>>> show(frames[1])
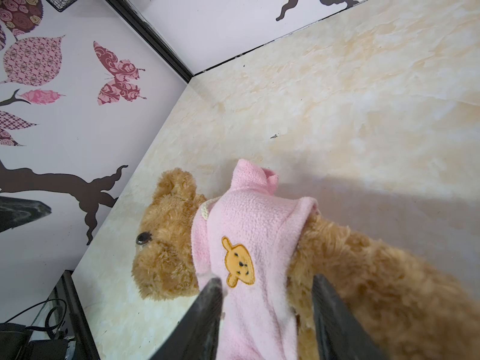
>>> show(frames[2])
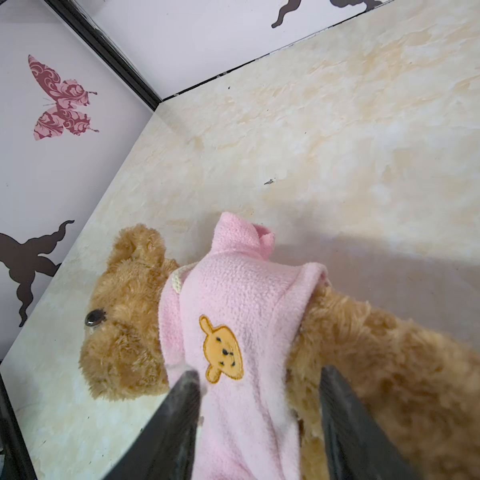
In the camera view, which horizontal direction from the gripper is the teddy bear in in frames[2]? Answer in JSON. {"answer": "left"}
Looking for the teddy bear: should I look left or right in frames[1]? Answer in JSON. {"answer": "left"}
